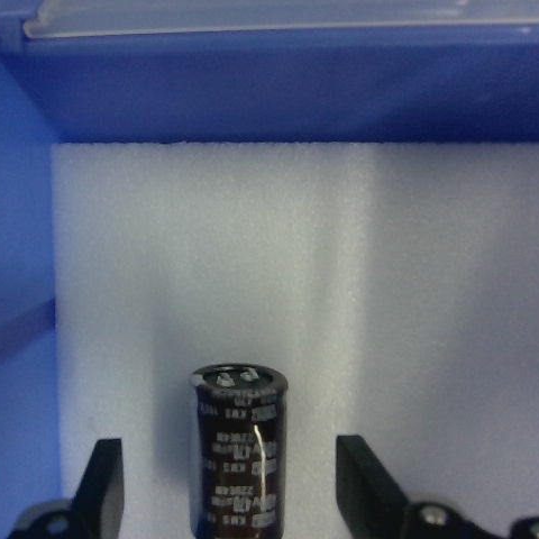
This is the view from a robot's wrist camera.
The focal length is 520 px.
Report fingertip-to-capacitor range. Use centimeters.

1 cm

